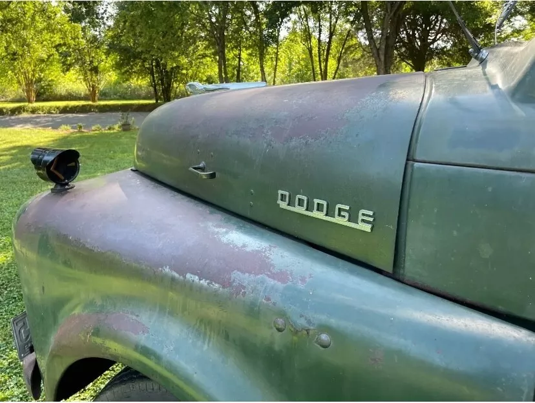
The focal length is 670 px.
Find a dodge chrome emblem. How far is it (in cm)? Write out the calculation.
Position in the image: (322, 211)
Edge pixels: (276, 198), (372, 224)
Size in pixels = √((372 − 276)² + (224 − 198)²) = 99 px
Physical size ≈ 24.0 cm
Depth = focal length × physical size ÷ size in pixels = 670 × 24.0 ÷ 99 = 162.4 cm
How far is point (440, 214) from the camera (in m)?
1.447
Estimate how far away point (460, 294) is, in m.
1.452
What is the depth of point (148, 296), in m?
1.657
